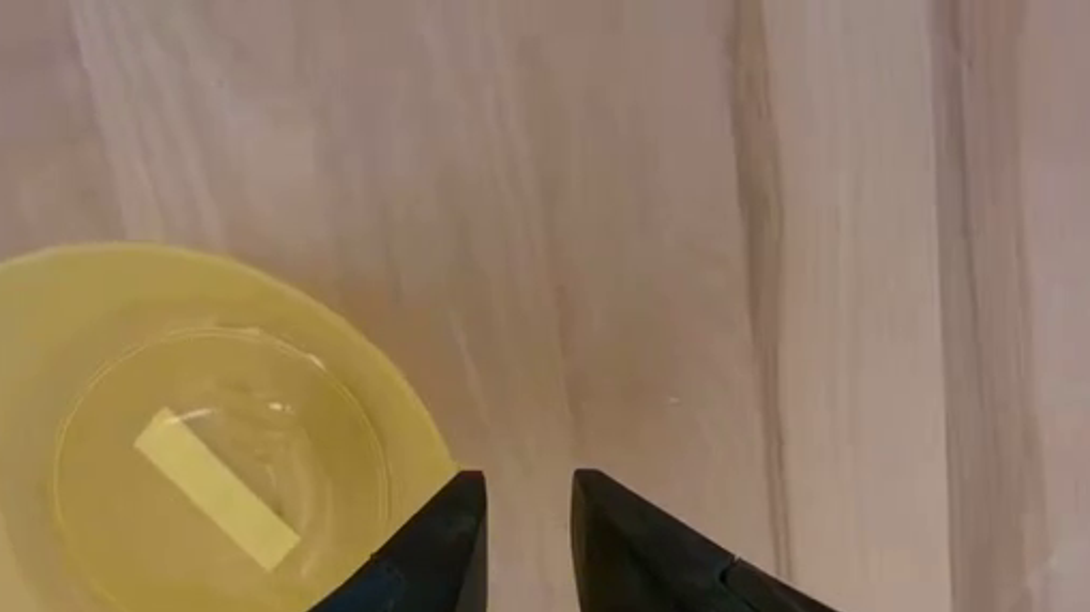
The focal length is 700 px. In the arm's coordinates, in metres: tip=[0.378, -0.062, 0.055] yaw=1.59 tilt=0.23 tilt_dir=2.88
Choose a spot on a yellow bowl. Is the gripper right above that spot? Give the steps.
Yellow bowl: pixel (61, 514)
Spot straight below the gripper: (497, 440)
Offset right in the image ~ -0.104 m
Offset up in the image ~ -0.017 m
Image right, in the arm's axes = (cos(yaw), sin(yaw)) = (cos(1.59), sin(1.59)) = (-0.019, 1.000)
Image up, in the arm's axes = (-sin(yaw), cos(yaw)) = (-1.000, -0.019)
Move = offset right * image right + offset up * image up = -0.104 * (-0.019, 1.000) + (-0.017) * (-1.000, -0.019) = (0.019, -0.104) m
Goal = tip + move = (0.378, -0.062) + (0.019, -0.104) = (0.397, -0.166) m
Distance to move = sqrt(0.019**2 + (-0.104)**2) = 0.106 m
Lined up (within 0.02 m)? 0.106 >= 0.02, so no
